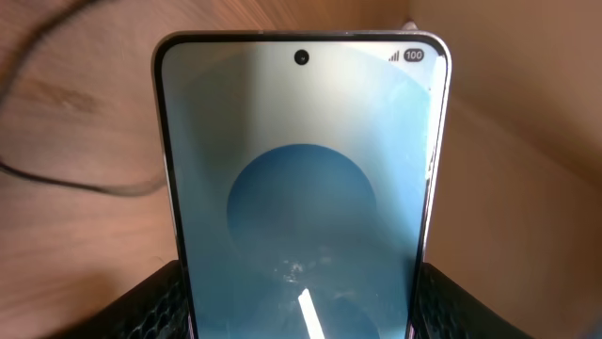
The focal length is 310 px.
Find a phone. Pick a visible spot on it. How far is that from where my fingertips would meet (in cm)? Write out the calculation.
Where the fingertips would meet: pixel (298, 278), depth ≈ 9.5 cm
Phone: pixel (302, 113), depth ≈ 7.6 cm
Forward = object depth - fingertip depth = 7.6 - 9.5 = -1.9 cm
Right of the fingertips ≈ 0.1 cm
Down from the fingertips ≈ -4.8 cm
Distance = √(forward² + right² + down²) = √((-1.9)² + 0.1² + (-4.8)²) = 5.2 cm
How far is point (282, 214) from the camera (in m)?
0.084
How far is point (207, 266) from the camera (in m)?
0.087
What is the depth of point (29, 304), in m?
0.327
